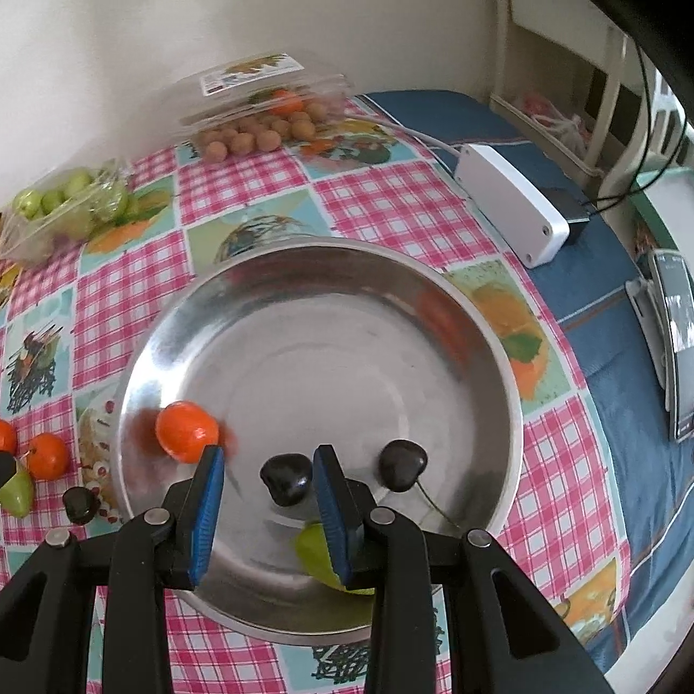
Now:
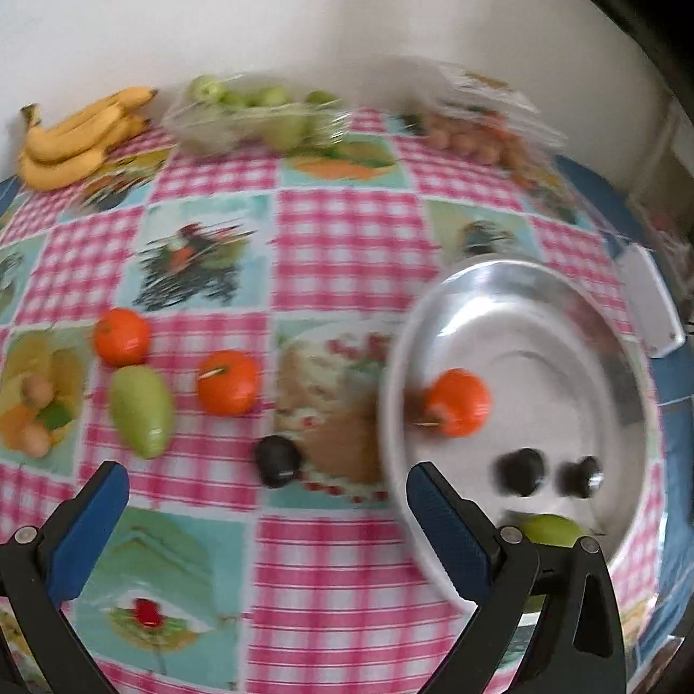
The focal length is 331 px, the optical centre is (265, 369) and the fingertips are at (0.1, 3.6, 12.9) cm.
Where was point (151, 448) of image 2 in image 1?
[19, 510]
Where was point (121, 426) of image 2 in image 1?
[1, 500]
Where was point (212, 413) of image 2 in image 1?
[46, 479]
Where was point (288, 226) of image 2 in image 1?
[83, 312]
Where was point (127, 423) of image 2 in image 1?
[2, 498]
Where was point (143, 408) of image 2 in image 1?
[7, 485]
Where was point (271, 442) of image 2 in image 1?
[70, 493]
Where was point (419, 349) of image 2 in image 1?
[151, 392]
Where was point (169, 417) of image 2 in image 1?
[27, 487]
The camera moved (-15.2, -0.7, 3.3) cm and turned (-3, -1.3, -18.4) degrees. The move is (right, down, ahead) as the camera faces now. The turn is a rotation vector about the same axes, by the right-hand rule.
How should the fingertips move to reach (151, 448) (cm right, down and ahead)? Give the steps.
In image 1: (19, 510)
Lens distortion: too large to triangulate
Depth ≈ 16.3 cm
Right of the camera ≈ -6.0 cm
Down from the camera ≈ 4.1 cm
Offset = (right, down, depth) − fingertips = (-6.0, 4.1, 16.3) − (0.1, 3.6, 12.9) = (-6.1, 0.5, 3.4) cm
If I closed now, would that point be between the fingertips? no
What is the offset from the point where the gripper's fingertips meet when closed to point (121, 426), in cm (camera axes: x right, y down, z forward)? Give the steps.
In image 1: (1, 500)
Lens distortion: too large to triangulate
Depth ≈ 16.3 cm
Right of the camera ≈ -7.7 cm
Down from the camera ≈ 3.0 cm
Offset = (right, down, depth) − fingertips = (-7.7, 3.0, 16.3) − (0.1, 3.6, 12.9) = (-7.8, -0.6, 3.4) cm
If I closed now, would that point be between the fingertips? no
